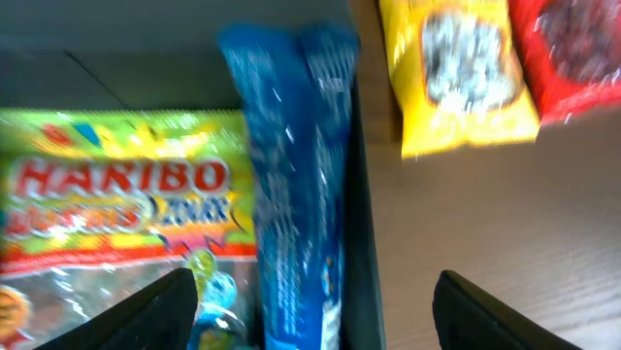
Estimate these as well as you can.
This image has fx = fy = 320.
### With left and right reversed by mistake, which of the blue packet seen at <292, 69> or the yellow packet seen at <462, 93> would be picked as 'the one on the right'?
the blue packet

### Suppose the blue packet seen at <292, 69> and the yellow packet seen at <462, 93> trade spots. Would the blue packet seen at <292, 69> then be the one farther right in the image?
yes

### If the two were slid sideways, each keeping its distance from the camera, until they overlapped in the picture, which of the yellow packet seen at <462, 93> or the blue packet seen at <292, 69> would be partly hidden?
the yellow packet

